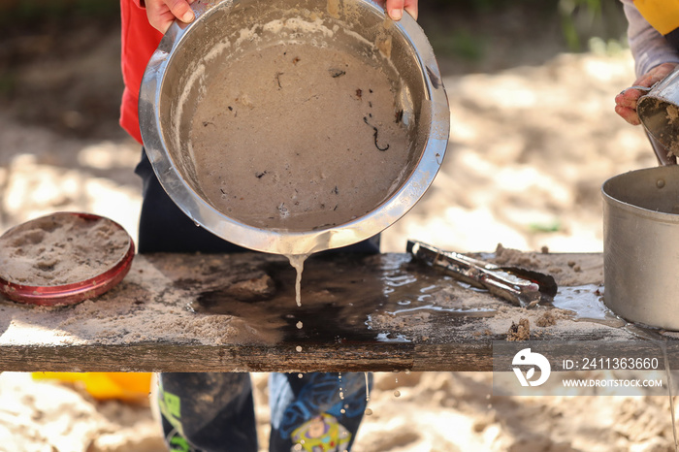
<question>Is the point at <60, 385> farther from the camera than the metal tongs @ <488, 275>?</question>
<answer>Yes</answer>
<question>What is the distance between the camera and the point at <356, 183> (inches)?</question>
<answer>41.6 inches</answer>
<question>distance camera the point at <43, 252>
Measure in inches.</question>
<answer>46.0 inches</answer>
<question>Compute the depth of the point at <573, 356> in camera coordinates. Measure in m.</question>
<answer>1.051 metres</answer>
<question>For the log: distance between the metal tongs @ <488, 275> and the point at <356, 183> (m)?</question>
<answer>0.199 metres</answer>
